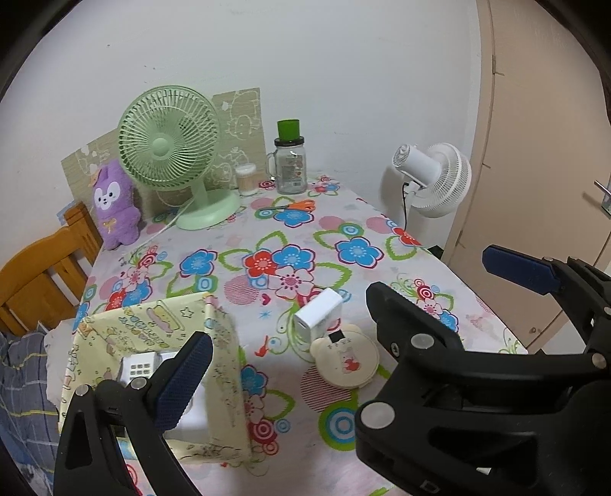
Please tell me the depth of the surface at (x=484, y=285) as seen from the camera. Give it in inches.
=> around 43.3 in
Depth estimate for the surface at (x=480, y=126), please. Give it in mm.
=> around 760 mm
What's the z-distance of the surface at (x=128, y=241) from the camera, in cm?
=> around 45.5 cm
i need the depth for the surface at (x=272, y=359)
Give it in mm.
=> around 260 mm
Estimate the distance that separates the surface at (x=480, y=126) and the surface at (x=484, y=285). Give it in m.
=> around 0.893 m
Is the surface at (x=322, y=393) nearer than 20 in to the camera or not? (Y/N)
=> Y
